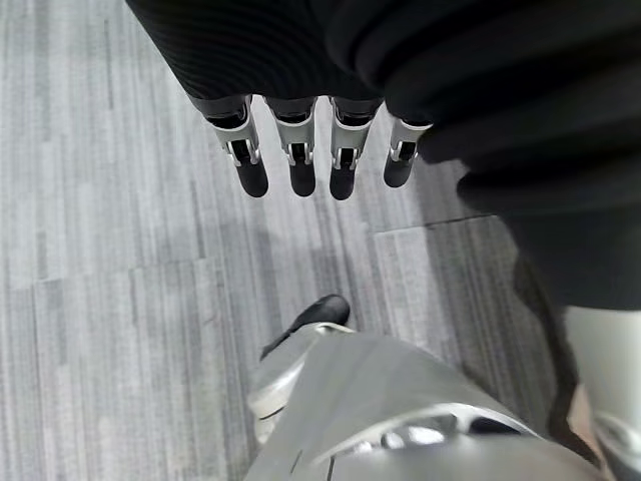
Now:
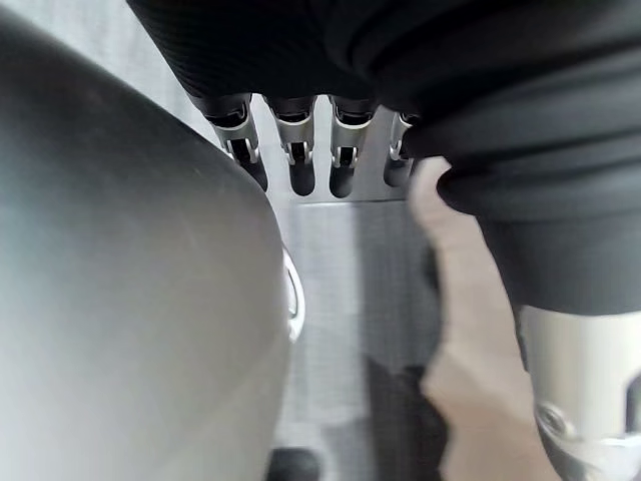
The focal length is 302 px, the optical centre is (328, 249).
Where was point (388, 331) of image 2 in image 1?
[483, 353]
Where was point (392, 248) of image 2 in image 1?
[475, 267]
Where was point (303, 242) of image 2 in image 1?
[386, 272]
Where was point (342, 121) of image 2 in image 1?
on the gripper
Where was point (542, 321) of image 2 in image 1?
on the gripper
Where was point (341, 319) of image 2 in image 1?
[433, 345]
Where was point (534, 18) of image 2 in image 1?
on the gripper
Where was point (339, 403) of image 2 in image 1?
hidden
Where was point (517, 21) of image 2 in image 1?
on the gripper
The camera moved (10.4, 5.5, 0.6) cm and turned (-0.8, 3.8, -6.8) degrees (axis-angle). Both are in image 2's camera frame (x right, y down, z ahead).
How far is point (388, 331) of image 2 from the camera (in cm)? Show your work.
Same point in image 1: (483, 353)
Lens distortion: small
Corrected for the turn = (483, 353) rotated by (0.8, -3.8, 6.8) degrees = (445, 361)
Disparity in x = 445 − 388 = 57 px
Pixels from centre = 445 − 328 = 117 px
Depth = (focal length × move right − pixels from centre × move ahead) / disparity = (302 × 10.4 − 117 × 0.6) / 57 = (3140.8 − 70.2) / 57 = 3070.6 / 57 = 53.9 cm
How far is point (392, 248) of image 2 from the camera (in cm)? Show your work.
Same point in image 1: (475, 267)
Lens distortion: small
Corrected for the turn = (475, 267) rotated by (0.8, -3.8, 6.8) degrees = (448, 278)
Disparity in x = 448 − 392 = 56 px
Pixels from centre = 448 − 328 = 120 px
Depth = (focal length × move right − pixels from centre × move ahead) / disparity = (302 × 10.4 − 120 × 0.6) / 56 = (3140.8 − 72) / 56 = 3068.8 / 56 = 54.8 cm
